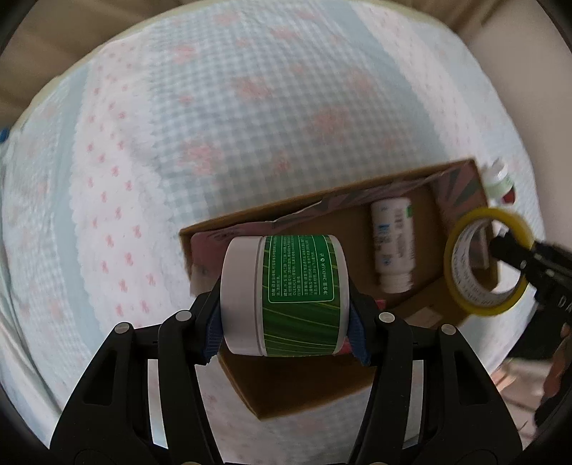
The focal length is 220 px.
Could you estimate how far the spot at pixel <178, 366> is from the camera?
=> 2.0in
Looking at this photo, what's the depth of the spot at pixel <360, 49>?
=> 11.4in
Looking at this photo, is the spot at pixel <438, 156> or the spot at pixel <257, 204> farther from where the picture was taken?
=> the spot at pixel <438, 156>
Give me the range from the camera to the spot at pixel <253, 178>.
=> 9.5in
Depth estimate for the spot at pixel <208, 274>, please.
=> 6.2in
How far from the camera would you say the spot at pixel <243, 97> is?
=> 9.9in
